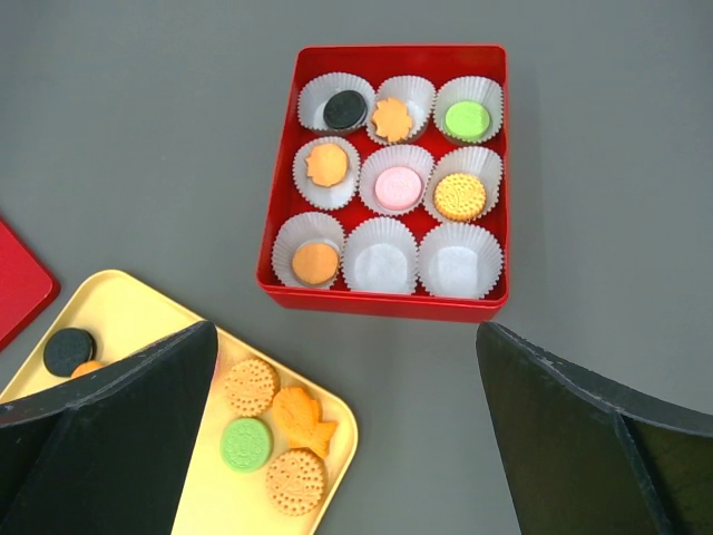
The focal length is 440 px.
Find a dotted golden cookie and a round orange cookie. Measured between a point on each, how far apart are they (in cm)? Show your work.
Dotted golden cookie: at (459, 197), depth ≈ 40.4 cm
Round orange cookie: at (295, 474), depth ≈ 34.7 cm
Offset in the image plane ≈ 27.1 cm
Depth offset = 40.4 - 34.7 = 5.7 cm
Distance = √(offset in the image plane² + depth offset²) = √(27.1² + 5.7²) = 27.7 cm
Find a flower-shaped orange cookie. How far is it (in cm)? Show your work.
Pixel: (392, 119)
Opposite edges: (375, 124), (408, 115)
Apparent span = √((408 - 375)² + (124 - 115)²) = 34 px
Actual span ≈ 3.4 cm
Depth = focal length × actual span / apparent span = 440 × 3.4 / 34 = 44.0 cm
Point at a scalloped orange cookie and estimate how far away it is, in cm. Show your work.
Pixel: (251, 381)
Opposite edges: (240, 362), (264, 412)
Apparent span = √((264 - 240)² + (412 - 362)²) = 55 px
Actual span ≈ 4.8 cm
Depth = focal length × actual span / apparent span = 440 × 4.8 / 55 = 38.4 cm
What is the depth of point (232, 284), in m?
0.420
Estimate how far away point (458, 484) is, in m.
0.343
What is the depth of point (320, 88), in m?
0.451
